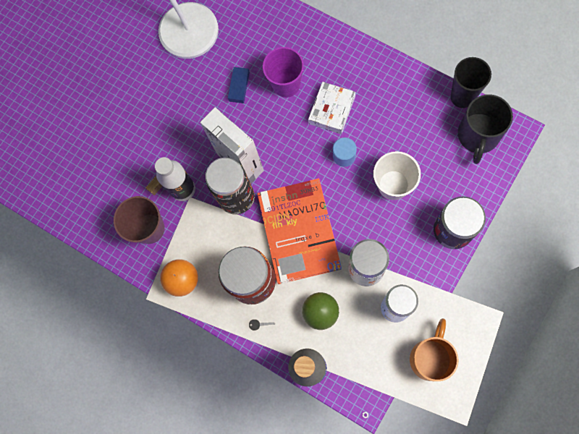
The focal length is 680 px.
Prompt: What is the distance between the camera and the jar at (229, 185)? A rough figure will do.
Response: 4 feet

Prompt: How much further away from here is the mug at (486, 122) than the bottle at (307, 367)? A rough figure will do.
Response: 1 foot

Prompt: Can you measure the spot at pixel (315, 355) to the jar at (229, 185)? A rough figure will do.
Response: 1 foot

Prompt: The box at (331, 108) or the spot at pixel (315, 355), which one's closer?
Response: the spot at pixel (315, 355)

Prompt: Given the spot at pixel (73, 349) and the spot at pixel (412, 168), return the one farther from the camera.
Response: the spot at pixel (73, 349)

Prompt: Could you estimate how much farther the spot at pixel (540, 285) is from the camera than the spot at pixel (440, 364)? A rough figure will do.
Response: 3 feet

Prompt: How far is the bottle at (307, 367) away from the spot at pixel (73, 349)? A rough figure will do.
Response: 4 feet

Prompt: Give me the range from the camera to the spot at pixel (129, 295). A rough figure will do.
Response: 7 feet

